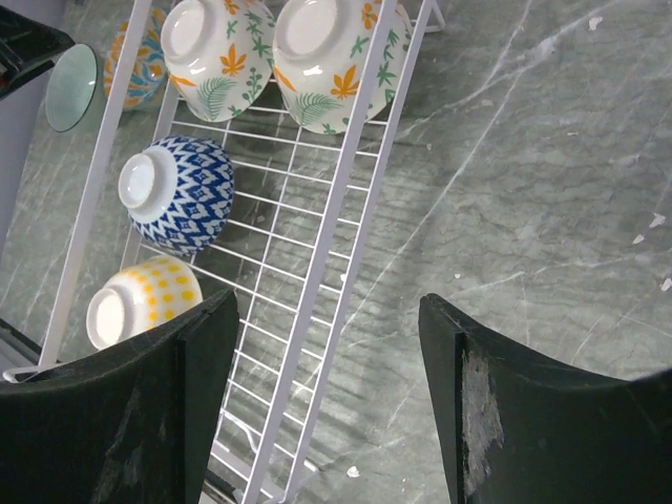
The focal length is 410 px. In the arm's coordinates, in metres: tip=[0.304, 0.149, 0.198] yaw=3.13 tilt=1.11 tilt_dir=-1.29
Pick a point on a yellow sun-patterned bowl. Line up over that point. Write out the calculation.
Yellow sun-patterned bowl: at (152, 291)
Spot straight below the gripper: (460, 304)
Gap right in the image ~ -0.237 m
Gap up in the image ~ 0.009 m
Image right, in the arm's axes = (cos(yaw), sin(yaw)) = (cos(3.13), sin(3.13)) = (-1.000, 0.012)
Image up, in the arm's axes = (-sin(yaw), cos(yaw)) = (-0.012, -1.000)
Move = gap right * image right + gap up * image up = -0.237 * (-1.000, 0.012) + 0.009 * (-0.012, -1.000) = (0.237, -0.012) m
Target = tip + move = (0.304, 0.149) + (0.237, -0.012) = (0.541, 0.137) m
Length of the move = sqrt(0.237**2 + (-0.012)**2) = 0.237 m
Already lined up (within 0.02 m)? 0.237 >= 0.02, so no
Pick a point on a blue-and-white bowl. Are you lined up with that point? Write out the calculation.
Blue-and-white bowl: at (175, 186)
Spot straight below the gripper: (460, 304)
Gap right in the image ~ -0.207 m
Gap up in the image ~ 0.095 m
Image right, in the arm's axes = (cos(yaw), sin(yaw)) = (cos(3.13), sin(3.13)) = (-1.000, 0.012)
Image up, in the arm's axes = (-sin(yaw), cos(yaw)) = (-0.012, -1.000)
Move = gap right * image right + gap up * image up = -0.207 * (-1.000, 0.012) + 0.095 * (-0.012, -1.000) = (0.206, -0.097) m
Target = tip + move = (0.304, 0.149) + (0.206, -0.097) = (0.510, 0.052) m
Length of the move = sqrt(0.206**2 + (-0.097)**2) = 0.228 m
Lined up (within 0.02 m)? 0.228 >= 0.02, so no
